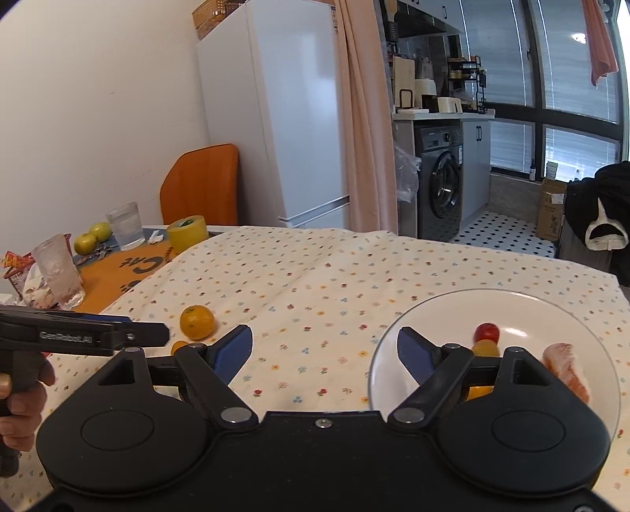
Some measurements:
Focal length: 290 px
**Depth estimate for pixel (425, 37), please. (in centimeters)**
It's roughly 203.6 centimeters from the lens.

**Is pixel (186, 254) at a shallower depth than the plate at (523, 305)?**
No.

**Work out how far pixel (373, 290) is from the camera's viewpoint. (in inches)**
13.6 inches, roughly.

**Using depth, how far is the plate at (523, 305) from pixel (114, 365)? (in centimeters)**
That's roughly 30.1 centimeters.

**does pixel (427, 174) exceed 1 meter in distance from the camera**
Yes.

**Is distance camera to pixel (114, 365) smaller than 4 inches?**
Yes.

